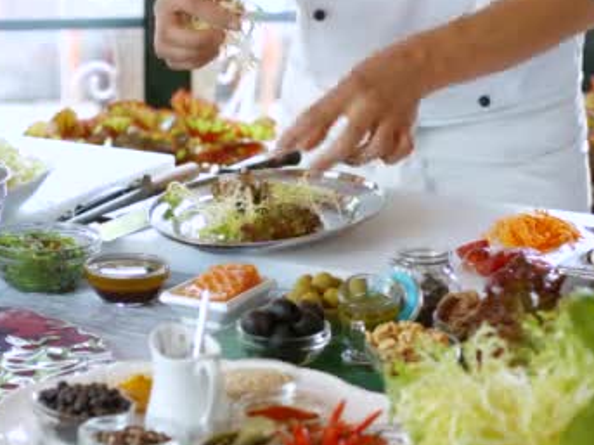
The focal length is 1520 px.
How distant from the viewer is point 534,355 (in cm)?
141

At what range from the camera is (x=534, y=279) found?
5.44 feet

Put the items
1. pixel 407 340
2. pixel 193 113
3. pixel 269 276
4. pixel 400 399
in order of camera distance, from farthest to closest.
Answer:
1. pixel 193 113
2. pixel 269 276
3. pixel 407 340
4. pixel 400 399

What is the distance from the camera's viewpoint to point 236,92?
4.65 meters

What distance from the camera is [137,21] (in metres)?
4.46

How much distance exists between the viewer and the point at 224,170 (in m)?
2.61

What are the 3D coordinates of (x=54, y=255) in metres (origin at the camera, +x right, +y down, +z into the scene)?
(-0.33, 0.04, 2.06)

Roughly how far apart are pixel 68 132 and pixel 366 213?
1.52 meters

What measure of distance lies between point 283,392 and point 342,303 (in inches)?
12.0

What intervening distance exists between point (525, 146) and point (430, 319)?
100 centimetres

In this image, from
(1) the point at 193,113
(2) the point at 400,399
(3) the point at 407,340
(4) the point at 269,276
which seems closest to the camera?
(2) the point at 400,399

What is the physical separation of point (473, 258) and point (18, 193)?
2.30 feet

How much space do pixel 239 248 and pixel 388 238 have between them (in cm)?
27

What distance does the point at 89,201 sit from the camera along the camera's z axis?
2444 millimetres

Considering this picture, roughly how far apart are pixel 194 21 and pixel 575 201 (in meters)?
0.92

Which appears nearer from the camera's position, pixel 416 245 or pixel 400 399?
pixel 400 399

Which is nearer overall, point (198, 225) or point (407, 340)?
point (407, 340)

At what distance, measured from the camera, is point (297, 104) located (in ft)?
9.86

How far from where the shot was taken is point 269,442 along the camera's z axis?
4.81 ft

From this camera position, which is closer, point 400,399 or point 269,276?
point 400,399

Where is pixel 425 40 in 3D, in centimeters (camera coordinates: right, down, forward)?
(19, -27, 227)

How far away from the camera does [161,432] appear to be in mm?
1478

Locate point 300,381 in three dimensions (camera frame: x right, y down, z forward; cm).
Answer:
(0, 17, 166)
